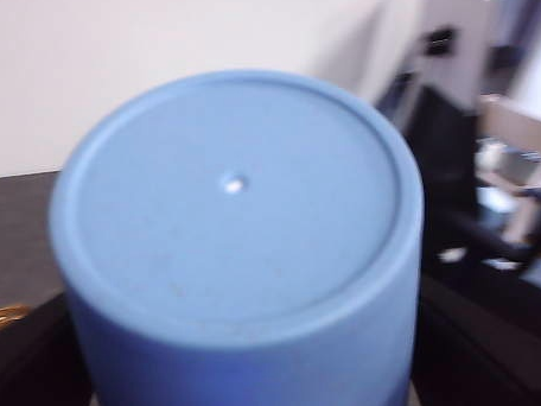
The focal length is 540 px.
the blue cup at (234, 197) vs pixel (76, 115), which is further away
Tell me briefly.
Pixel (76, 115) is deeper.
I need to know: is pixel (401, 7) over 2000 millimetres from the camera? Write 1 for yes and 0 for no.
0
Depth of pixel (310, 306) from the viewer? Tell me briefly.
71 millimetres or so.
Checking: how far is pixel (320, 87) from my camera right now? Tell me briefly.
Looks like 95 millimetres.
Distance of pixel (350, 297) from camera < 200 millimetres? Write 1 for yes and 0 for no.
1
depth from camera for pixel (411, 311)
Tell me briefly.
Depth: 87 millimetres.
